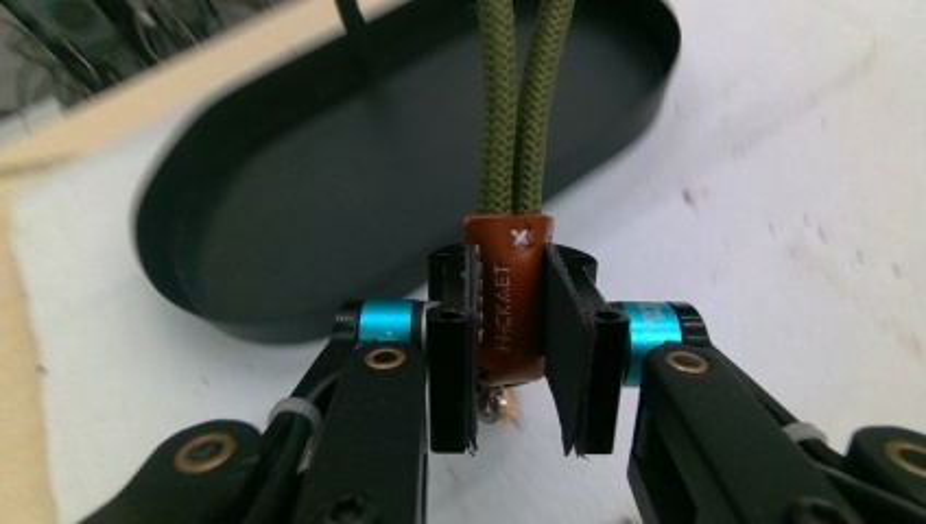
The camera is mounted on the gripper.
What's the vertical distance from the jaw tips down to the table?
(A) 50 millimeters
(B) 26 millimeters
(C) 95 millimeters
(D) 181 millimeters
(C) 95 millimeters
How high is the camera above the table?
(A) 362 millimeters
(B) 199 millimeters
(B) 199 millimeters
